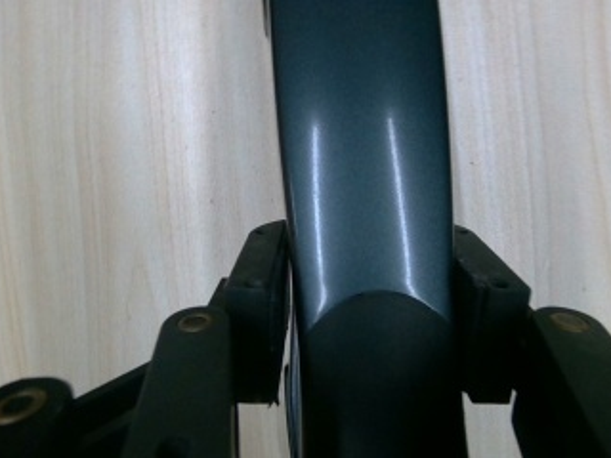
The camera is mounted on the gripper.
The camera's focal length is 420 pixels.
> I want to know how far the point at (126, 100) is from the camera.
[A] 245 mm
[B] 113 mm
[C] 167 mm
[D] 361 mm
C
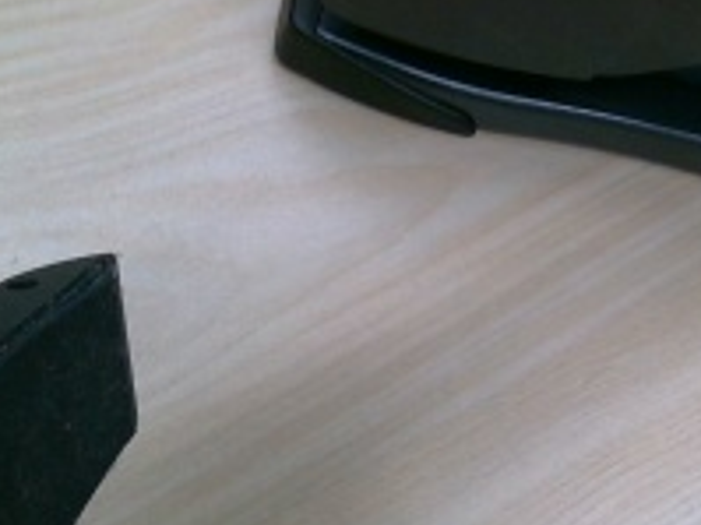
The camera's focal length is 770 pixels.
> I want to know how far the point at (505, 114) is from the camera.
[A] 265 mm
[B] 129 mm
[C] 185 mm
C
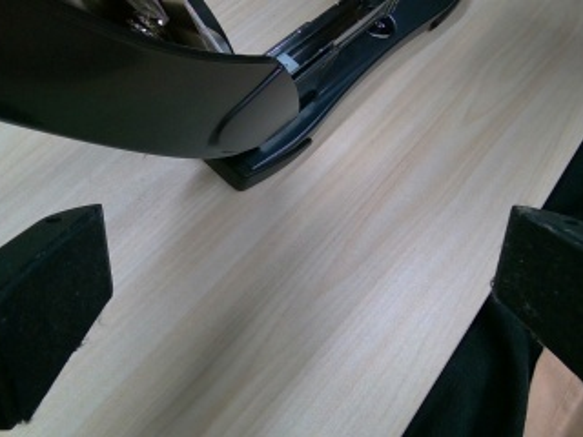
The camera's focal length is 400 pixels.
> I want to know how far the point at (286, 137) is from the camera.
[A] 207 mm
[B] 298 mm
A
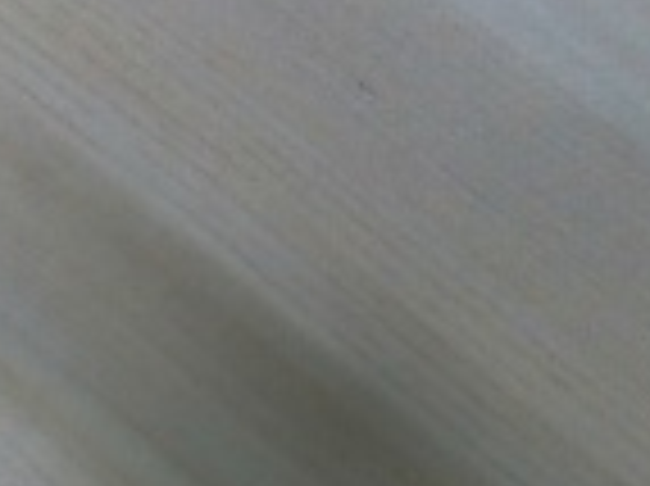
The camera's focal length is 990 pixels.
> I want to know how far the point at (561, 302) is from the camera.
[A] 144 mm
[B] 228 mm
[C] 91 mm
A
